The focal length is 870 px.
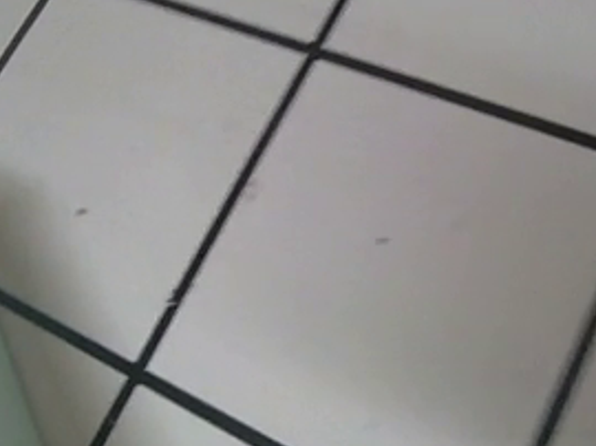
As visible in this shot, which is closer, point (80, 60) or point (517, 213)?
point (517, 213)

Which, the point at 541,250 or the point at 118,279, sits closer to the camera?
the point at 541,250

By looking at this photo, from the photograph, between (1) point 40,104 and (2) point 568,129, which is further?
(1) point 40,104

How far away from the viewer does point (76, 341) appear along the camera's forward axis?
240 mm

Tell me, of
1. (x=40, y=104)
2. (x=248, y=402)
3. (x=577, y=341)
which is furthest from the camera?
(x=40, y=104)

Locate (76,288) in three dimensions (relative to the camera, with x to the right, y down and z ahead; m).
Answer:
(-0.060, 0.018, 0.245)

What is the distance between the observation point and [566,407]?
191 mm

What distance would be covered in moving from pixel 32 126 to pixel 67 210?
34mm

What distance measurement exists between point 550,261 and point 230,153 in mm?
93

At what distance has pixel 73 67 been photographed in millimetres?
274

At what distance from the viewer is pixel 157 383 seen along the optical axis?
22.7 centimetres

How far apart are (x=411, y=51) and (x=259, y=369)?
94 millimetres

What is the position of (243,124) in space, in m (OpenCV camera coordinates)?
(-0.015, -0.028, 0.246)

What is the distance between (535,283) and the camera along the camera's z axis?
20.2 cm

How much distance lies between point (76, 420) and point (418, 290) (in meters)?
0.095

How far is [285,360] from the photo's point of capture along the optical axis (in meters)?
0.217

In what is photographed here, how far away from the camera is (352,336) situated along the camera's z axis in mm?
213

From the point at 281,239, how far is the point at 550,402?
0.261 ft

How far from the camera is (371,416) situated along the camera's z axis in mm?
205

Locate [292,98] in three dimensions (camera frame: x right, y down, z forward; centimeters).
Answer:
(-0.1, -3.5, 24.4)

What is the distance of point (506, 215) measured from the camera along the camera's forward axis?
0.691ft

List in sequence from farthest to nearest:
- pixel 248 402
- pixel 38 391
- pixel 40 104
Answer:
pixel 40 104
pixel 38 391
pixel 248 402

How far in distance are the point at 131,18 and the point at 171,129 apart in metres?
0.044
